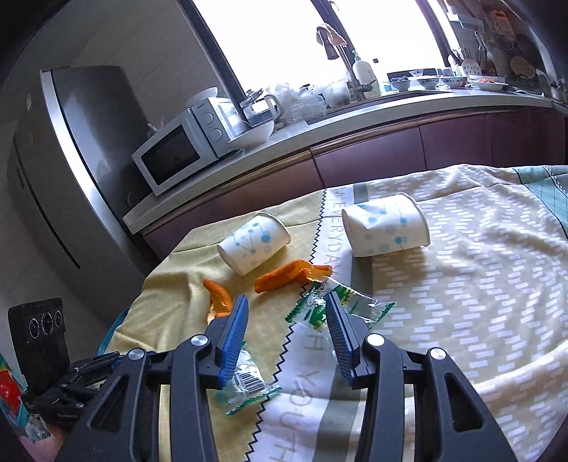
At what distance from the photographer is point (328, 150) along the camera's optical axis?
547 mm

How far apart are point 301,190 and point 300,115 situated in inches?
19.18

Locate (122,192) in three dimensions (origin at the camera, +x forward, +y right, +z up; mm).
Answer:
(720, -696, 228)

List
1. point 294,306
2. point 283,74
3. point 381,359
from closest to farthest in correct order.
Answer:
point 381,359 < point 294,306 < point 283,74

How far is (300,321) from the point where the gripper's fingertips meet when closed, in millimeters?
75

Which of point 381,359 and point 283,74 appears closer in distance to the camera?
point 381,359

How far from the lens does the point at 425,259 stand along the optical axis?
181 mm

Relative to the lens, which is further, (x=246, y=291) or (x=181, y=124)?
(x=181, y=124)

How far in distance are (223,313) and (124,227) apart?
0.78m

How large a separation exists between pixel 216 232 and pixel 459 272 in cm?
42.0

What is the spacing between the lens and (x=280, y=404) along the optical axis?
0.442ft

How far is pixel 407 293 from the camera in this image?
0.17 m

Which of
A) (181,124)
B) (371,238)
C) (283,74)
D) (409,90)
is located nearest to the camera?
(371,238)

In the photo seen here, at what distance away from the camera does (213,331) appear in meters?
0.09

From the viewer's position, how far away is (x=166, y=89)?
0.83 m

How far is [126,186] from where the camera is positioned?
0.75m

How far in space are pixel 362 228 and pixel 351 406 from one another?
0.492 ft

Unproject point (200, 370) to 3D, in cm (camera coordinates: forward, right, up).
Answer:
(6.6, -3.1, -4.5)

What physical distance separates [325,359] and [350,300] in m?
0.05

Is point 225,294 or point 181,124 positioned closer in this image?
point 225,294

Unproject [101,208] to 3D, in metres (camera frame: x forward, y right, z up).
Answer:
(0.608, -0.706, 0.144)

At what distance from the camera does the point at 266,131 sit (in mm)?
661

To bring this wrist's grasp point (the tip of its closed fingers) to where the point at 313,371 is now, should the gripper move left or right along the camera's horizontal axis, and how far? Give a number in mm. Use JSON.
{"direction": "right", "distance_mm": 21}

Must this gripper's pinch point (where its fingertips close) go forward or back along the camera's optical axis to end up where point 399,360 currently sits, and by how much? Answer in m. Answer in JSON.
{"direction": "back", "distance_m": 0.066}

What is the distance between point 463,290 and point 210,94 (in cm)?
98.2

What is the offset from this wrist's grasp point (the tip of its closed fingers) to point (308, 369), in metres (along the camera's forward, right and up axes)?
(0.024, 0.017, -0.062)

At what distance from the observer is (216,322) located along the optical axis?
9.5cm
